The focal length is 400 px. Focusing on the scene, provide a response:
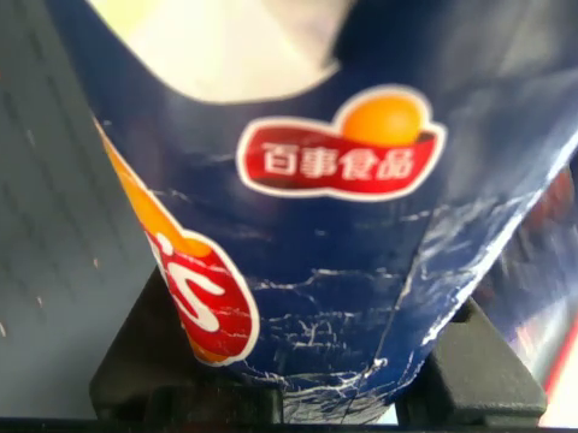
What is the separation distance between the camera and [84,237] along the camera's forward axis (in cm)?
27.3

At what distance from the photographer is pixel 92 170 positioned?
0.826ft

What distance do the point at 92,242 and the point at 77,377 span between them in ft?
0.31

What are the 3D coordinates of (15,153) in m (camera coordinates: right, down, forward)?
(-0.152, -0.035, 0.208)

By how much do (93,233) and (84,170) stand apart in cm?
5.3

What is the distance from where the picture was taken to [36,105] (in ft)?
0.68

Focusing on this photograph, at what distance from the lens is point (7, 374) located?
25.7 centimetres

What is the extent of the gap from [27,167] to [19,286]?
8.8 centimetres

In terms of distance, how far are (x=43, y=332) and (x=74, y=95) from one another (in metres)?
0.18

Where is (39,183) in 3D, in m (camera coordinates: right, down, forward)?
(-0.151, -0.020, 0.227)

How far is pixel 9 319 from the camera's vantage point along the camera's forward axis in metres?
0.26

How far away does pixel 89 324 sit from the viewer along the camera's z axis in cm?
28.8

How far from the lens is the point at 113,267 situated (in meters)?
0.31

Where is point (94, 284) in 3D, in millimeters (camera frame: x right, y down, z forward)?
(-153, 54, 300)

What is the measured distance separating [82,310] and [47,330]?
0.03 meters

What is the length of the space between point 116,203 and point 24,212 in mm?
63

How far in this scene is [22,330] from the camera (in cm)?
26.7

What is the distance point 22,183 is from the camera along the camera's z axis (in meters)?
0.22
